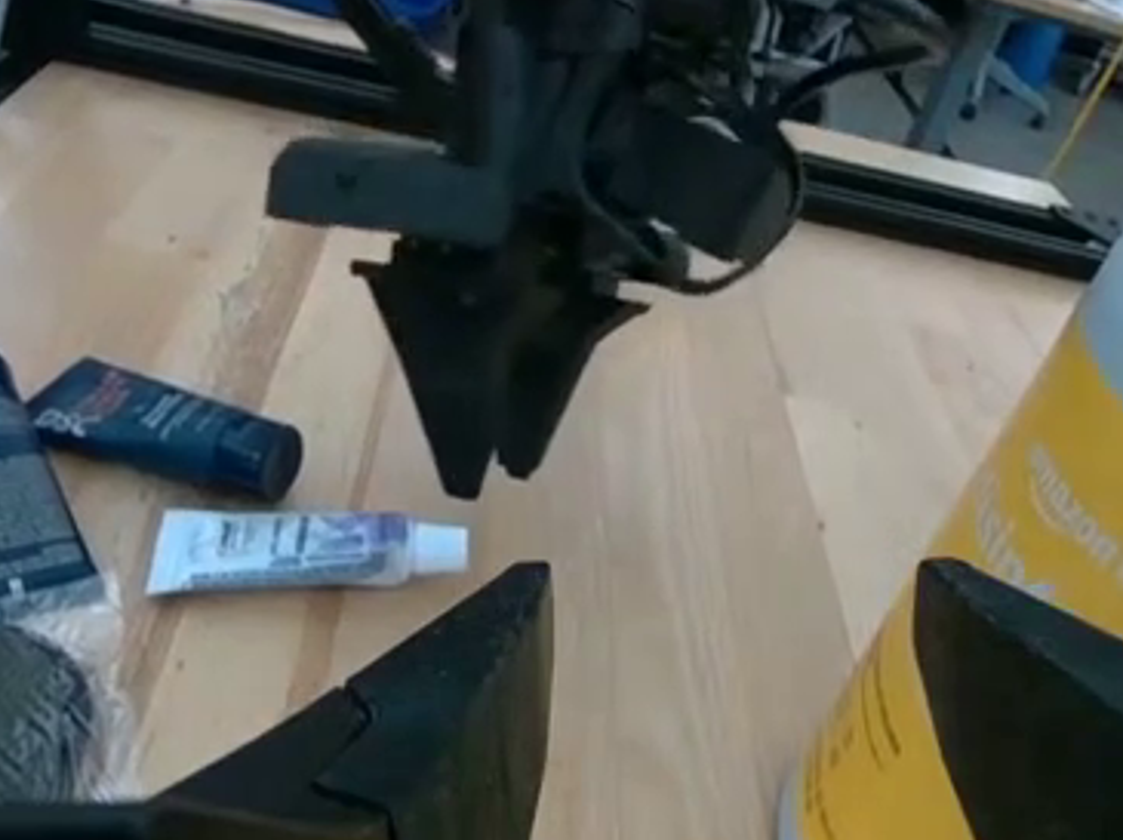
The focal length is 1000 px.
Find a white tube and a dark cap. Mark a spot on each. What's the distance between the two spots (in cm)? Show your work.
White tube: pixel (223, 549), depth ≈ 32.4 cm
Dark cap: pixel (256, 453), depth ≈ 34.6 cm
Offset in the image plane ≈ 3.1 cm
Depth offset = 34.6 − 32.4 = 2.2 cm
Distance = √(offset in the image plane² + depth offset²) = √(3.1² + 2.2²) = 3.8 cm
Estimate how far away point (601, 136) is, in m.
0.29
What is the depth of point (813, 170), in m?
0.69
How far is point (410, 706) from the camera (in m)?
0.07
